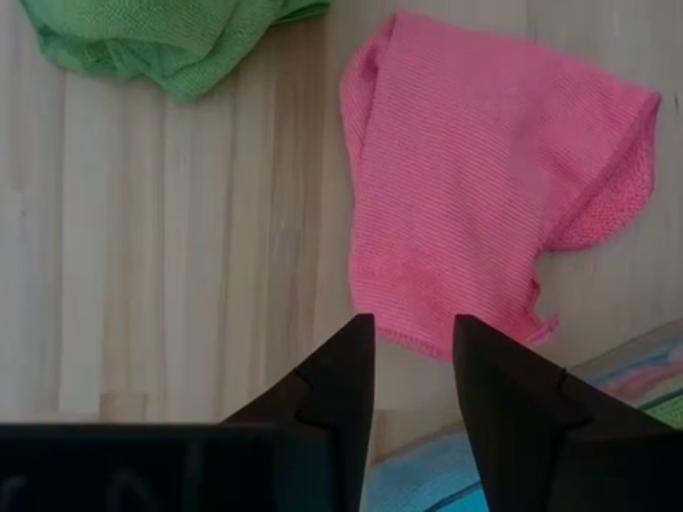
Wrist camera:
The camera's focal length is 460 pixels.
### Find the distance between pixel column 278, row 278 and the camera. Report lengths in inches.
Looks like 10.1 in.

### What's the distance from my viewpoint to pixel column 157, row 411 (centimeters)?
Maybe 25.9 cm.

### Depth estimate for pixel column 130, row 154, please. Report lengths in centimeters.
Its depth is about 26.3 cm.

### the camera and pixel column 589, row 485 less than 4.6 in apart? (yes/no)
yes

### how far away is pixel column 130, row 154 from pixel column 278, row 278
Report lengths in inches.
Estimated: 4.2 in.

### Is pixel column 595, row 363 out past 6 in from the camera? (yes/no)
yes

